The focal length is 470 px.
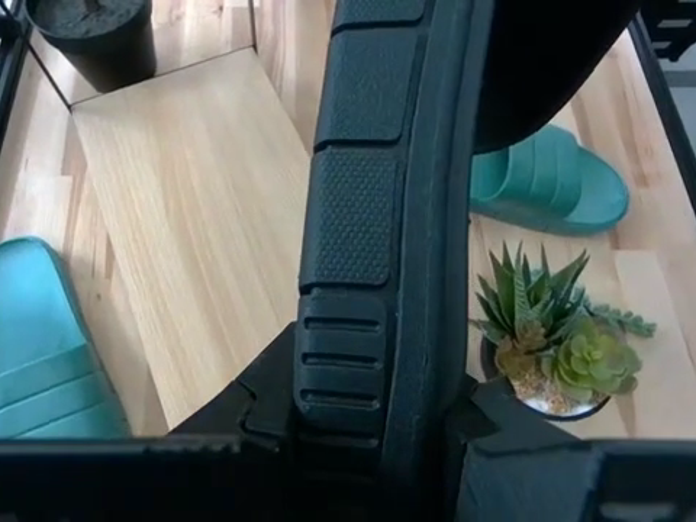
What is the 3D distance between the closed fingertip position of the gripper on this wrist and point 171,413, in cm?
29.6

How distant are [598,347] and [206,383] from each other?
300mm

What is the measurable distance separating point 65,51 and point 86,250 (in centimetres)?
19.6

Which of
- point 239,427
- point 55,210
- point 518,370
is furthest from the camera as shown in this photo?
point 55,210

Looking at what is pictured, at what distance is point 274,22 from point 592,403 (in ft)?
1.732

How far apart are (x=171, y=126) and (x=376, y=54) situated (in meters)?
0.425

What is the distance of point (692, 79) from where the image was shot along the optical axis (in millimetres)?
1800

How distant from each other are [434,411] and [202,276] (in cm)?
35.3

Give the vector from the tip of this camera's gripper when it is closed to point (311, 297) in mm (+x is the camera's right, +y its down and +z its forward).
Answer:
(-7, -14, -34)

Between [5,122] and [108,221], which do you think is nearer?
[108,221]

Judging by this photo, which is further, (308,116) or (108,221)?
(308,116)

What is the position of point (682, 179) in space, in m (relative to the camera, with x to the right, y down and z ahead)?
(0.354, -0.087, 0.529)

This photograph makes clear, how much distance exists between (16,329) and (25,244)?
82mm

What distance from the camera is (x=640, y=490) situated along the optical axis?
39 millimetres

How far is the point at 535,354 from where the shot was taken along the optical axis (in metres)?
0.359

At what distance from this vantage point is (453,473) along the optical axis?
0.071 m

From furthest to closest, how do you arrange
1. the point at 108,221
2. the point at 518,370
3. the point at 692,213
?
the point at 692,213
the point at 108,221
the point at 518,370

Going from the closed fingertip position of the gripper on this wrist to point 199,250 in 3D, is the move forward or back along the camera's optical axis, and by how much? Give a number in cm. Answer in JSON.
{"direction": "forward", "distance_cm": 29.5}

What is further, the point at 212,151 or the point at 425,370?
the point at 212,151

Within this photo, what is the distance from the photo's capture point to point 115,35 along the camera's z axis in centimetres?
43.0

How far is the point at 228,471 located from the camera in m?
0.039

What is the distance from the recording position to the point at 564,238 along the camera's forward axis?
488mm

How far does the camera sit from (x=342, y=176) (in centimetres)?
7.6

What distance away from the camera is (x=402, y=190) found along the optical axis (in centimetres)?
7.6

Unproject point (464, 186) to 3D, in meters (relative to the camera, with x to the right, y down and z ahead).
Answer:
(0.019, -0.012, 0.078)

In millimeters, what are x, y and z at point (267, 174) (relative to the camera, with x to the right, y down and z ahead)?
(-77, -81, 439)

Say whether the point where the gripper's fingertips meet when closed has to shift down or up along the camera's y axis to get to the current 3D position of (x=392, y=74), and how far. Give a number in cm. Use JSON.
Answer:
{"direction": "up", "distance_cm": 5.0}
